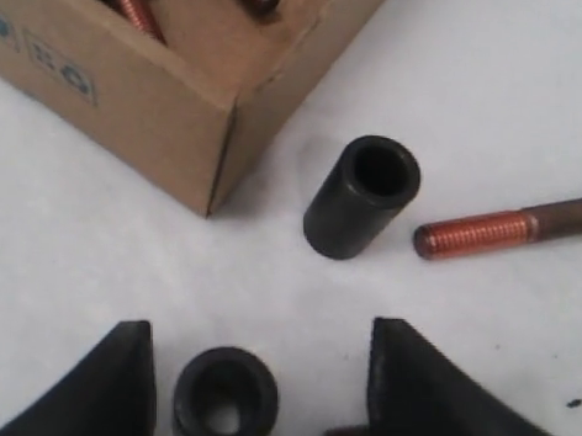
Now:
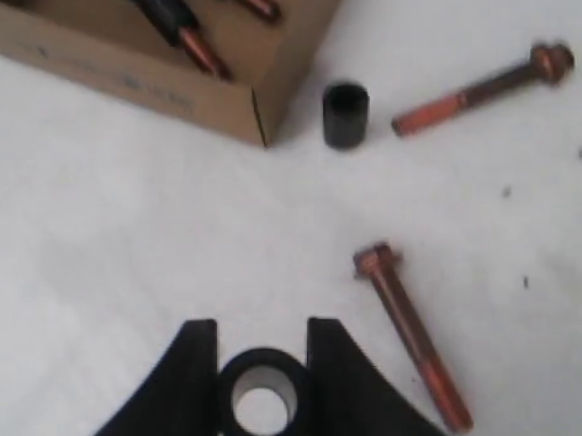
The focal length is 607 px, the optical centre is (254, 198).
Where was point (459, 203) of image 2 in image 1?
out of view
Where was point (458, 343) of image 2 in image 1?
out of view
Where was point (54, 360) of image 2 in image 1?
out of view
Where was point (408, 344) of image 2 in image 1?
out of view
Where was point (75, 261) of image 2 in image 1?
out of view
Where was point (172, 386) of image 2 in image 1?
on the gripper
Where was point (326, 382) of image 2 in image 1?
on the gripper
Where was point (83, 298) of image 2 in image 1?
out of view
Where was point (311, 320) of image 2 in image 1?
on the gripper
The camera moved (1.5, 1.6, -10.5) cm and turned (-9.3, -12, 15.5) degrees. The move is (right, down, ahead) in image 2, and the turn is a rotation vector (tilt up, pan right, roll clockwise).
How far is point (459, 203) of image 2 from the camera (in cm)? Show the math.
In image 1: out of view, so can't triangulate
Depth ~ 23.7 cm
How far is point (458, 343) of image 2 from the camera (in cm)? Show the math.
In image 1: out of view, so can't triangulate
Depth ~ 22.4 cm
